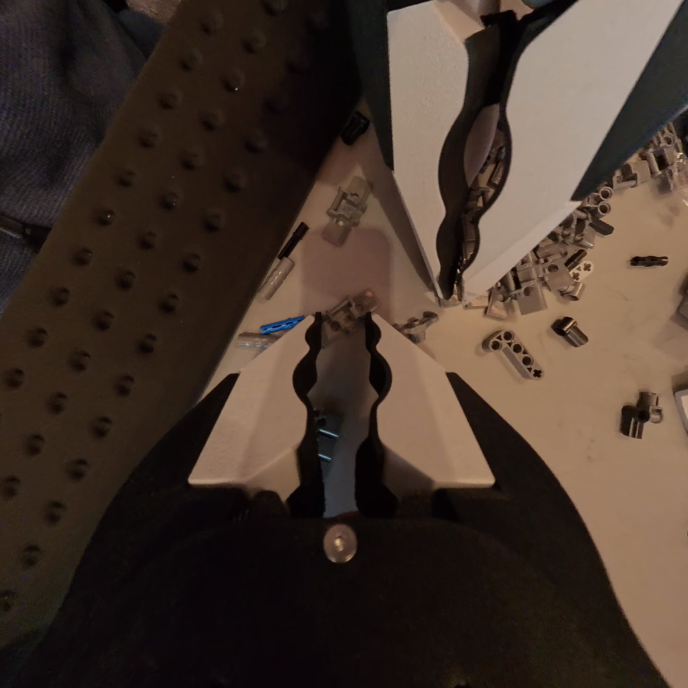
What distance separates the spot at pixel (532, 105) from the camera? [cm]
7.2cm
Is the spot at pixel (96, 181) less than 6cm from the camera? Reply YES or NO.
NO
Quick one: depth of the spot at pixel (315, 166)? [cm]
15.2cm
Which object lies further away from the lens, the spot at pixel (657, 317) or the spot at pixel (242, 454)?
the spot at pixel (657, 317)
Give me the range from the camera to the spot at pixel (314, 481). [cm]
15.2cm
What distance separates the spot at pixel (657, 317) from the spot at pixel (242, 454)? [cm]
21.9cm
